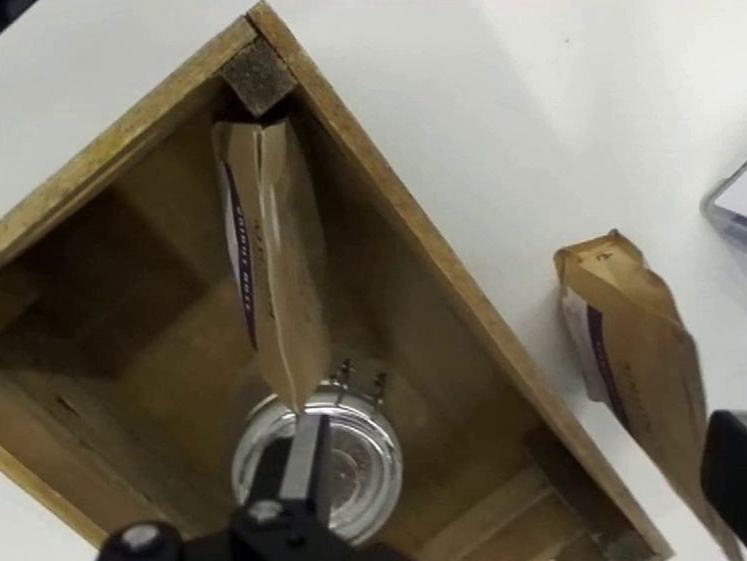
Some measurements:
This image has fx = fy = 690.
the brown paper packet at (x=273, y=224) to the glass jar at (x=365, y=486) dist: 0.167 metres.
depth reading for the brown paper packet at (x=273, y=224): 0.279 metres.
